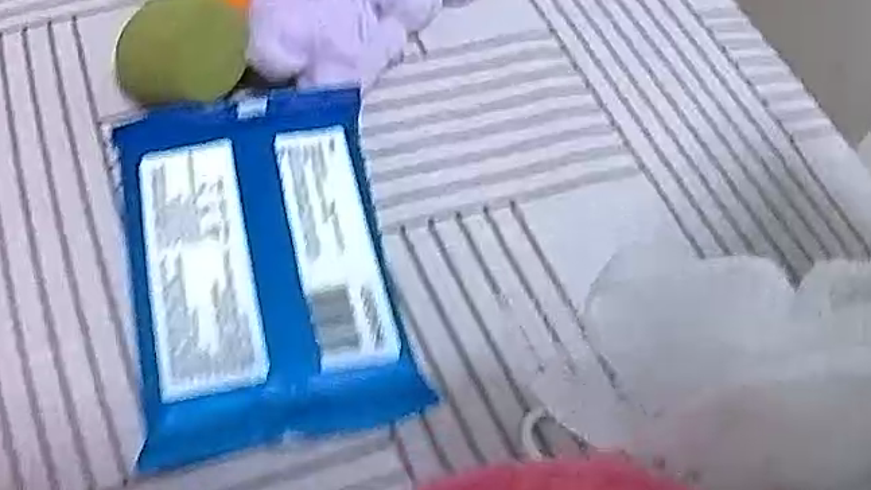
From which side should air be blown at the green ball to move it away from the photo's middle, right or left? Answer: Right
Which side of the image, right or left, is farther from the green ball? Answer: Right
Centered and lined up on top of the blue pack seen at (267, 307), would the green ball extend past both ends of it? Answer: No
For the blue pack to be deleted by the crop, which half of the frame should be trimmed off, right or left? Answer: Left
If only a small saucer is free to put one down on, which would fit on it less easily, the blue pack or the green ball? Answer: The blue pack
